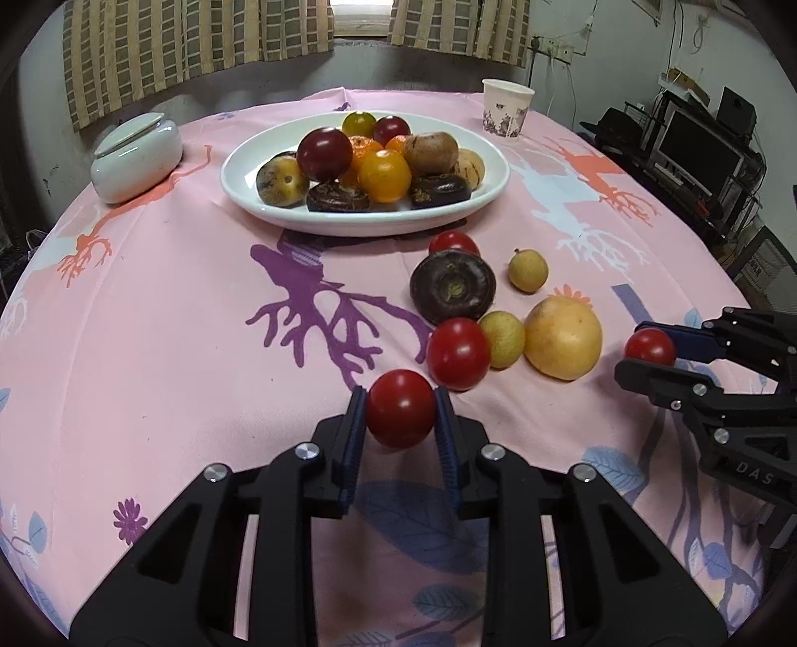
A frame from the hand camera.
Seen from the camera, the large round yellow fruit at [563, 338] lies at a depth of 13.1 cm.
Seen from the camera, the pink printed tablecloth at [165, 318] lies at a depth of 15.0 cm.
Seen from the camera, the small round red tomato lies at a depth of 10.2 cm.
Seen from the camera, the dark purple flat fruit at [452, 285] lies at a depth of 14.9 cm.
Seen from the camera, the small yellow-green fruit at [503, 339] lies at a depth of 13.8 cm.
